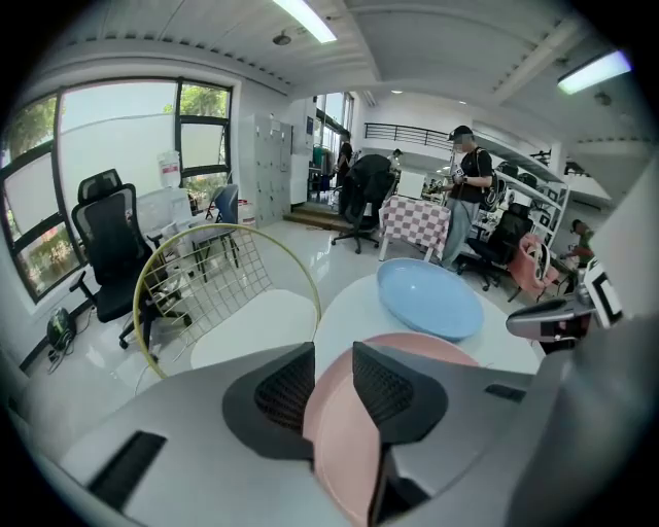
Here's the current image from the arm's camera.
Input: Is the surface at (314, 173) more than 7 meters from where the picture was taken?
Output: no
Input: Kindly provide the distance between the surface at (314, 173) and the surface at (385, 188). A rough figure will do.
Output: It's about 2.9 meters.
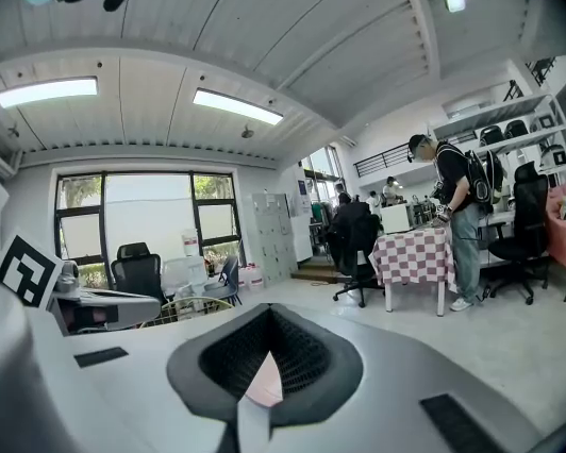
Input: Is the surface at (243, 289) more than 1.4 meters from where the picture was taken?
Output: yes
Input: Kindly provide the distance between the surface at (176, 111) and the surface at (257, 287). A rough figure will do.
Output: It's about 3.0 meters.
